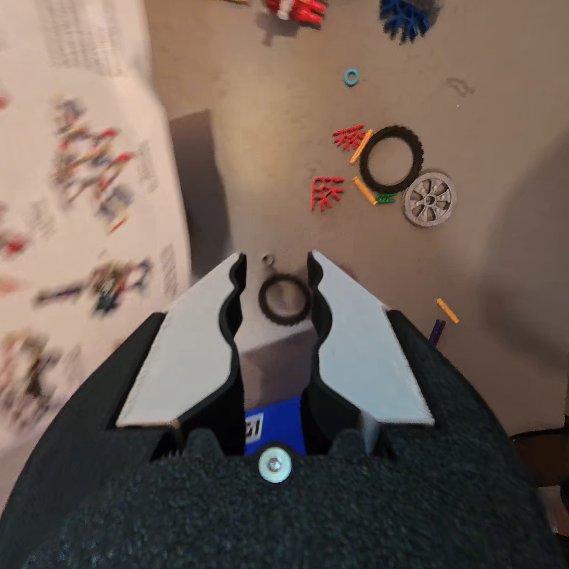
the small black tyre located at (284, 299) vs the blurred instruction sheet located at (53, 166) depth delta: 13 centimetres.
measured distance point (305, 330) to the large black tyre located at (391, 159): 15 centimetres.
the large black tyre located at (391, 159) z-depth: 21 centimetres.
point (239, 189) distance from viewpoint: 22 centimetres.
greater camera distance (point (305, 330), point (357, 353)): Point (305, 330).
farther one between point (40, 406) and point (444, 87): Point (444, 87).
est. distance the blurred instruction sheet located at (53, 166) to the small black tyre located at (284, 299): 17 centimetres.
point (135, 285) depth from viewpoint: 13 centimetres.
